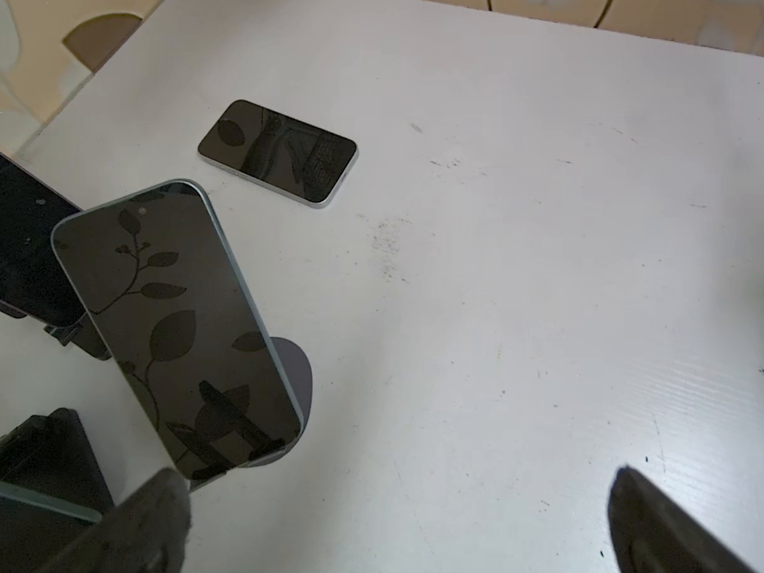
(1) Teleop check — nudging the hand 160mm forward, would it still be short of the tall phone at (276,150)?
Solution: yes
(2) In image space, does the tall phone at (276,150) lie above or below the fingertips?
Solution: above
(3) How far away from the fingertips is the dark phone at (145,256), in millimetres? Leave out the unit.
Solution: 170
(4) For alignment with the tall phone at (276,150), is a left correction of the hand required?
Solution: yes
